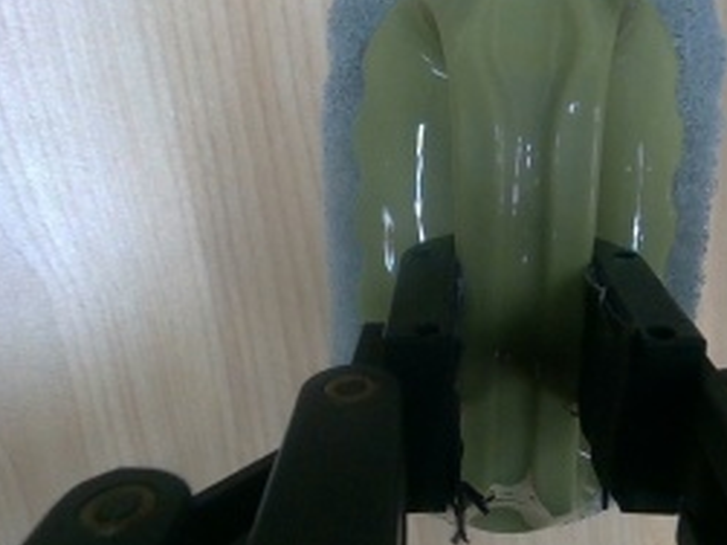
Can you tell how far the yellow-green plastic scrubber located at (522,91) is from the camera?
Answer:
81 mm
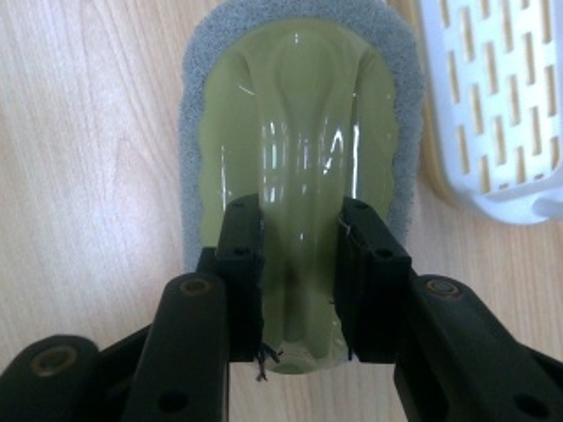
Can you tell how far the glossy olive-green plastic handle located at (299,132) is from the camera?
Answer:
84 mm
